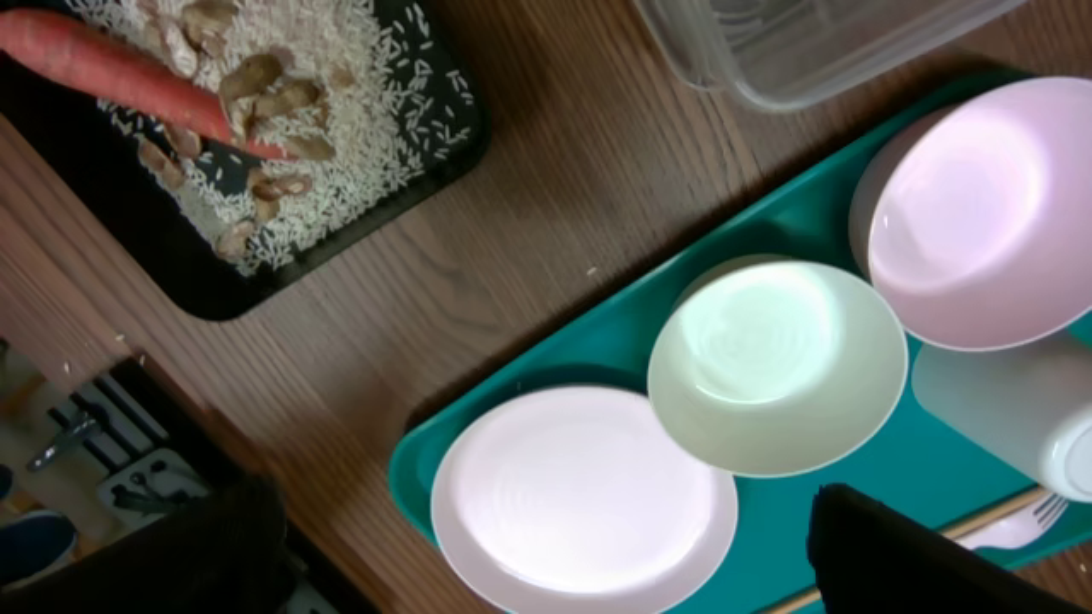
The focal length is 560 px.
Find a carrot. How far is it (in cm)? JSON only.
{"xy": [46, 40], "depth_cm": 24.6}
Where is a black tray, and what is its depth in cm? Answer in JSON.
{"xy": [55, 116], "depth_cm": 27.2}
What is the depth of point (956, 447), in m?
0.335
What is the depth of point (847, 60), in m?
0.258
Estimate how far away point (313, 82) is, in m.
0.259
